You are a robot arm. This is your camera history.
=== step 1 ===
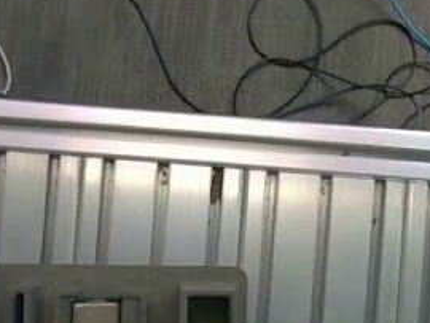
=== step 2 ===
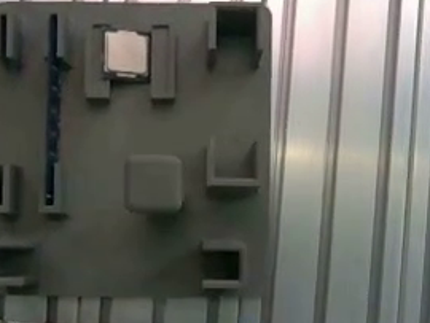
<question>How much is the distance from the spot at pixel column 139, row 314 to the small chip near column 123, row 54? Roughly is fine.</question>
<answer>7 inches</answer>
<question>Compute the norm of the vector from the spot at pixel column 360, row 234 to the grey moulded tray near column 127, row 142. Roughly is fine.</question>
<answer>7 inches</answer>
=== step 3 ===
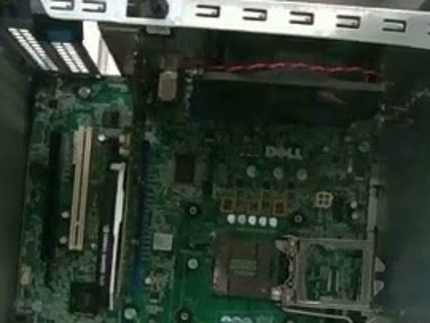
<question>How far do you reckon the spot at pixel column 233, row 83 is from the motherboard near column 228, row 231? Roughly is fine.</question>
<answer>6 inches</answer>
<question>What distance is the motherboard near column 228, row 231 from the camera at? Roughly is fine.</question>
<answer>18 inches</answer>
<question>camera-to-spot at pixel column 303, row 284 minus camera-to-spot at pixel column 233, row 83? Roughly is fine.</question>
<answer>4 inches</answer>
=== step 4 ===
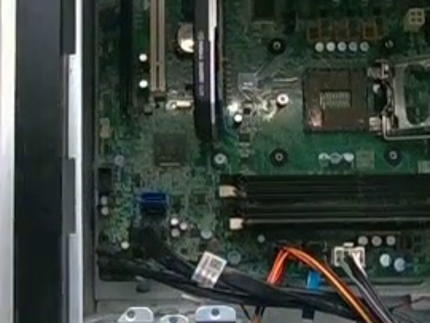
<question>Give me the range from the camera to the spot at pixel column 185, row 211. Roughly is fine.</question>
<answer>16 inches</answer>
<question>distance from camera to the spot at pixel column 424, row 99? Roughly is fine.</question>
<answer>17 inches</answer>
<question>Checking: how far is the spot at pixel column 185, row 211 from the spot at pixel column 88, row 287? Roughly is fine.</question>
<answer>3 inches</answer>
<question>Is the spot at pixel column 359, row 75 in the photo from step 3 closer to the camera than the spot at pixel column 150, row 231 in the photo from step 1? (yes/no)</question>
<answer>yes</answer>
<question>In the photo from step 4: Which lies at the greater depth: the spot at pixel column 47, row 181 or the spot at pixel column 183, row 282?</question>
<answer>the spot at pixel column 183, row 282</answer>
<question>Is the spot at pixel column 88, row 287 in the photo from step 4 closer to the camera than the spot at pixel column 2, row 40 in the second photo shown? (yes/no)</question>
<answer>yes</answer>
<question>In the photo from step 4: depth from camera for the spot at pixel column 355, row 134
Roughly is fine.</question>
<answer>17 inches</answer>
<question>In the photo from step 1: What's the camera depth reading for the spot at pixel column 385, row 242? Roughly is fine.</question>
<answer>18 inches</answer>
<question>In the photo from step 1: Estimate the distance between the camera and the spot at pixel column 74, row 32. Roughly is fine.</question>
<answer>53 inches</answer>
